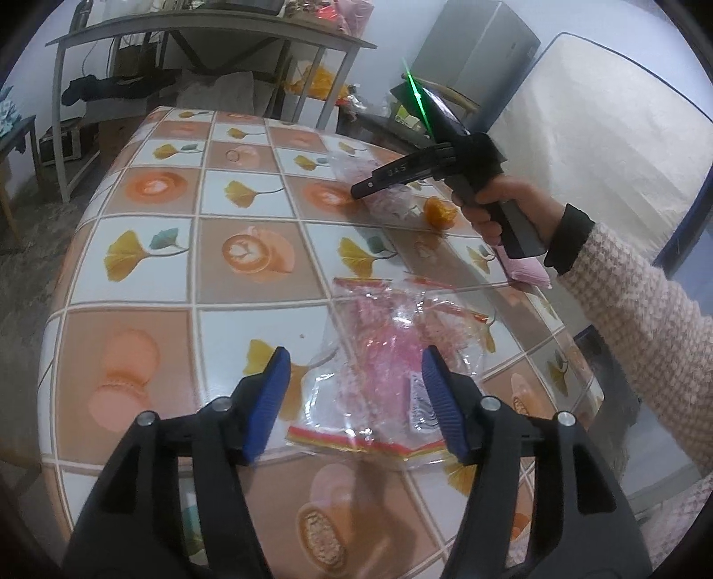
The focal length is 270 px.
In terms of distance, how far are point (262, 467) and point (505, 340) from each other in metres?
0.258

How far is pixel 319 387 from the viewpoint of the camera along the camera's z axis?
0.156m

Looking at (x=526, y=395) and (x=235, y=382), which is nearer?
(x=235, y=382)

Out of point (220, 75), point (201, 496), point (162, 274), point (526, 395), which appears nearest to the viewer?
point (201, 496)

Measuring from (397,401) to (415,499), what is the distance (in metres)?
0.067

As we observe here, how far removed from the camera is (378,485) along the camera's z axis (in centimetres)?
12.5

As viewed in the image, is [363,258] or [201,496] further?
[363,258]

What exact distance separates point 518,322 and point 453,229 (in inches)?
6.83

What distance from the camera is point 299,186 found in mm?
303

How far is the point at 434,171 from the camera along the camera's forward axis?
25.0 cm

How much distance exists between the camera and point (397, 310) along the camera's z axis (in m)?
0.224

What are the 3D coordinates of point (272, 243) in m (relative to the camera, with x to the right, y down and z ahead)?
(-0.070, -0.037, 0.223)

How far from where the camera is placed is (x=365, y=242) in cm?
27.6

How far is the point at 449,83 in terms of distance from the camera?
4.697ft

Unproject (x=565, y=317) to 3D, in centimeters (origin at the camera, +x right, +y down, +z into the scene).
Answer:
(117.0, 17.3, 121.0)

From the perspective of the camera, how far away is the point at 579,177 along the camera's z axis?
1100 mm

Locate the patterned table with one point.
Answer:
(146, 275)

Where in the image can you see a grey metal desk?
(200,22)

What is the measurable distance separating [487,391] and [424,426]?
82 millimetres
